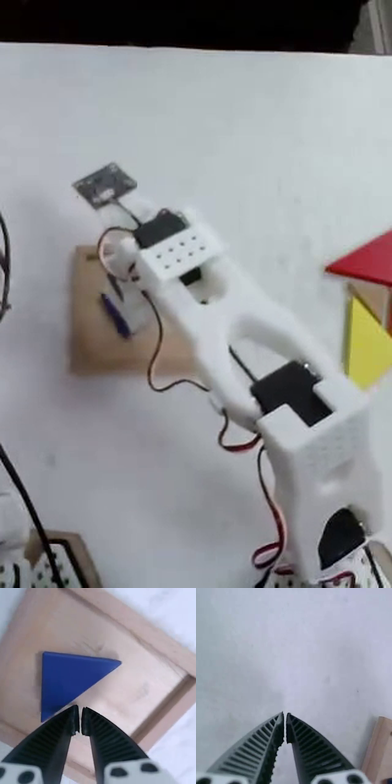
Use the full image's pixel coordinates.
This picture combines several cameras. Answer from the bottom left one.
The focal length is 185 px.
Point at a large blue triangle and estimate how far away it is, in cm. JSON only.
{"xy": [69, 680], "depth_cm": 12.8}
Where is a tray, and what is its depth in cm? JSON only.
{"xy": [165, 657], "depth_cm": 12.9}
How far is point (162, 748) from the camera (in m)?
0.155
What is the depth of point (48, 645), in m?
0.131
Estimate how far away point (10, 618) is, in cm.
13.1
